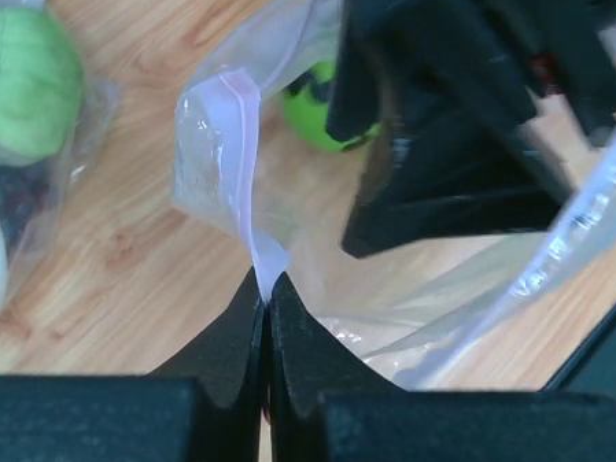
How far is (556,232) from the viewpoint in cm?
15.5

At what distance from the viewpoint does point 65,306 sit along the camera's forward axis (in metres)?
0.357

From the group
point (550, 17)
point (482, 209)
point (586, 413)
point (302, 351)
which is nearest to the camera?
point (586, 413)

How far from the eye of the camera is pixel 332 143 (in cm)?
37.1

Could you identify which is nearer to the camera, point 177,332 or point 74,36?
point 177,332

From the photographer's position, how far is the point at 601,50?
0.121 m

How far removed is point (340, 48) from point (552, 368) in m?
0.302

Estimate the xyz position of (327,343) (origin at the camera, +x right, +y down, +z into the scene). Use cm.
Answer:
(0.3, 2.0, 9.6)

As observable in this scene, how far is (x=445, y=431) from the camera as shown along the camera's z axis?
0.107ft

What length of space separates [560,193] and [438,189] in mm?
32

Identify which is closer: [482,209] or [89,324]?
[482,209]

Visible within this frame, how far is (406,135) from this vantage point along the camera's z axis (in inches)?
5.02

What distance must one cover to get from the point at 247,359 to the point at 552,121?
40.2cm

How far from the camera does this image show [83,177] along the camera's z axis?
0.371m

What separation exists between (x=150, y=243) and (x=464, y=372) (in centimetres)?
23.7

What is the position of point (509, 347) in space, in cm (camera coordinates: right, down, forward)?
(14.1, 8.2, 38.9)

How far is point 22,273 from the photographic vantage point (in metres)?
0.320

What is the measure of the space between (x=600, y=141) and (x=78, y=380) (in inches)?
5.97

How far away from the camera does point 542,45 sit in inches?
4.74

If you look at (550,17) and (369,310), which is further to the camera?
(369,310)

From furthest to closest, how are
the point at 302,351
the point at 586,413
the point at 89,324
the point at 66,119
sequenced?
the point at 89,324, the point at 66,119, the point at 302,351, the point at 586,413

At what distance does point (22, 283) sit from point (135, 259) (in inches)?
2.89

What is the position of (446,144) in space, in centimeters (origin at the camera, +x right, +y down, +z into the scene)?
(3.6, -2.3, 14.1)
